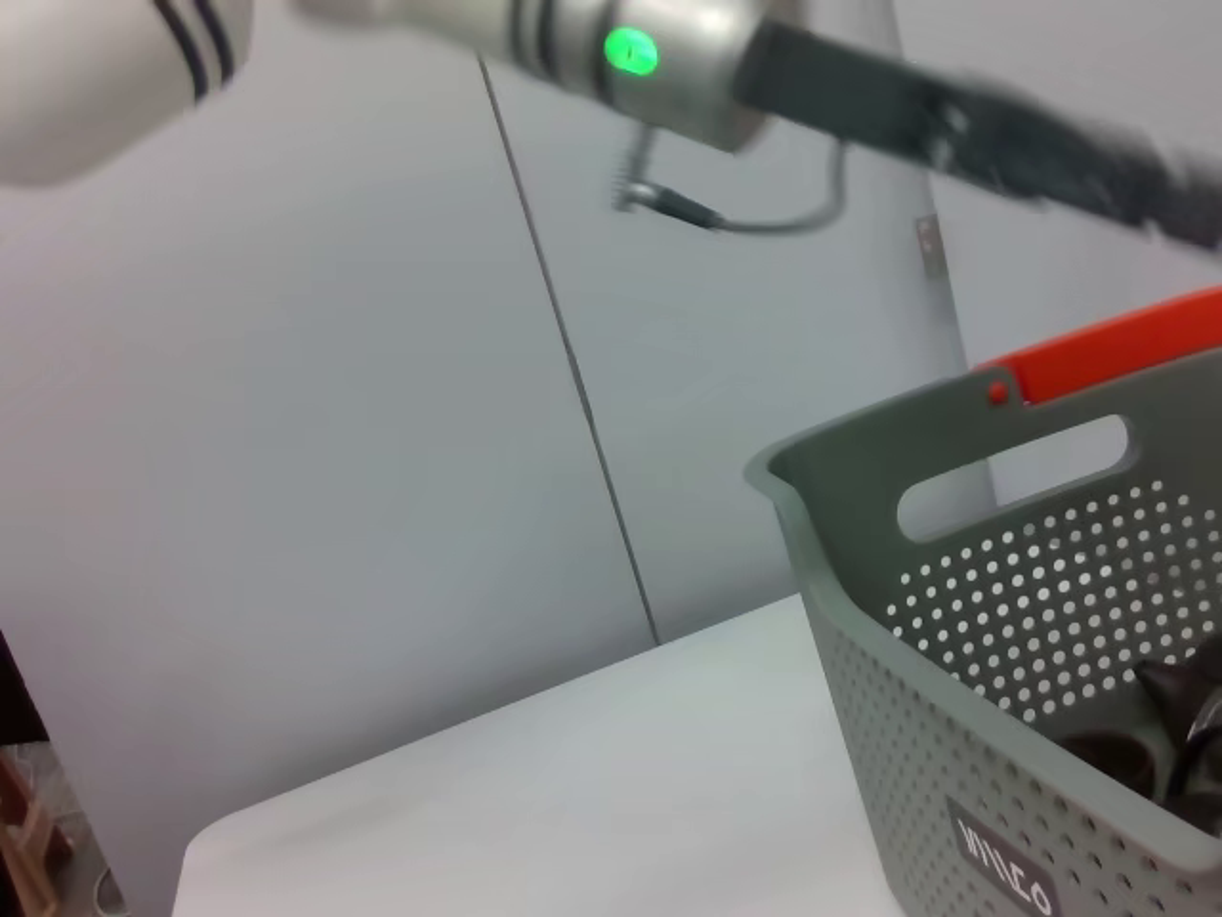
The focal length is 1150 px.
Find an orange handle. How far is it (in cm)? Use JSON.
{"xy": [1165, 333], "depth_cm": 49.9}
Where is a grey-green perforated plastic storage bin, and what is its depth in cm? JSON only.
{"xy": [978, 640], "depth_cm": 51.2}
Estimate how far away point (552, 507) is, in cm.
83.2
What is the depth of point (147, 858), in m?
0.813
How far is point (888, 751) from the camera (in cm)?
39.6
